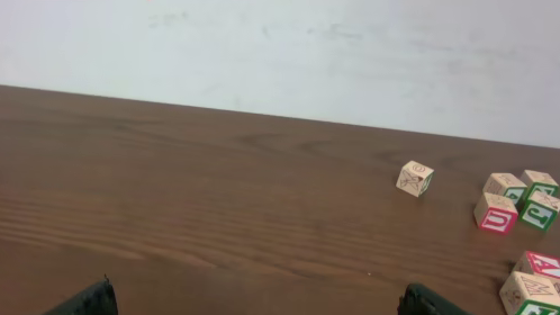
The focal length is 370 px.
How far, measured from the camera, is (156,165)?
0.442m

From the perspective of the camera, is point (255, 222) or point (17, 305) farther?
point (255, 222)

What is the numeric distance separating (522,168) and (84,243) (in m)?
0.596

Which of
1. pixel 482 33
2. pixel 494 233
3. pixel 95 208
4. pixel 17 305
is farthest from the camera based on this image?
pixel 482 33

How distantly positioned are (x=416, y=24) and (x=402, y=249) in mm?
344

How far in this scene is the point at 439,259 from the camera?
36.4 centimetres

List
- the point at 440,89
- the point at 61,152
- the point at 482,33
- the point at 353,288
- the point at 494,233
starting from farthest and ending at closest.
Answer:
the point at 440,89 > the point at 482,33 > the point at 61,152 > the point at 494,233 > the point at 353,288

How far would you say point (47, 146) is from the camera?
1.474 feet

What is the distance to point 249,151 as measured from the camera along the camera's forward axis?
0.506 meters

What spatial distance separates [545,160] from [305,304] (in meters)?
0.516

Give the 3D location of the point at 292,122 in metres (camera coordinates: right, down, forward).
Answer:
(0.020, -0.058, 0.607)

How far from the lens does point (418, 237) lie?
1.271ft

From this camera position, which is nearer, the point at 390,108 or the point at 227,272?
the point at 227,272

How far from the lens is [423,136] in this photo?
0.619 metres

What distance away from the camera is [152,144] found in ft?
1.601

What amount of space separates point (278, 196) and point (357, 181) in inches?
4.40

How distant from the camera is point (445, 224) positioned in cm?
41.4

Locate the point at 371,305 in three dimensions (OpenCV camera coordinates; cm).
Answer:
(7.6, 12.3, 30.2)

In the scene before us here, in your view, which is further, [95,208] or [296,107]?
[296,107]

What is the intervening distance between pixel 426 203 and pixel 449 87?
0.237 m

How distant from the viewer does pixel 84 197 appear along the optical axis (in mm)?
373

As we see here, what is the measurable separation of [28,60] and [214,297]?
0.537 m

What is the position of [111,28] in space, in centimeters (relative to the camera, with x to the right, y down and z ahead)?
(-25.9, -19.8, 55.4)
